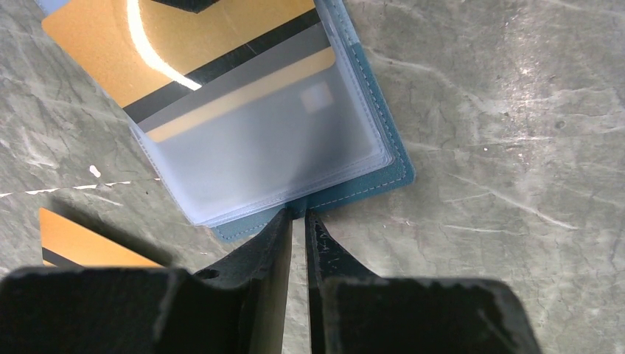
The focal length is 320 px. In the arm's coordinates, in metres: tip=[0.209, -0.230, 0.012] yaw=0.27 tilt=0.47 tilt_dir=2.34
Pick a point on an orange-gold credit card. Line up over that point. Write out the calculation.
Orange-gold credit card: at (74, 247)
Going straight down, the gripper lands at: (301, 211)
Offset right in the picture ≈ -0.141 m
Offset up in the picture ≈ -0.043 m
Picture right, in the arm's axes = (cos(yaw), sin(yaw)) = (cos(0.27), sin(0.27)) = (0.964, 0.267)
Picture up, in the arm's axes = (-sin(yaw), cos(yaw)) = (-0.267, 0.964)
Move = offset right × picture right + offset up × picture up = -0.141 × (0.964, 0.267) + (-0.043) × (-0.267, 0.964) = (-0.124, -0.079) m
New position = tip + move = (0.209, -0.230) + (-0.124, -0.079) = (0.085, -0.309) m
Length of the move = √((-0.124)² + (-0.079)²) = 0.147 m
Lined up to begin with (within 0.02 m)? 0.147 ≥ 0.02, so no
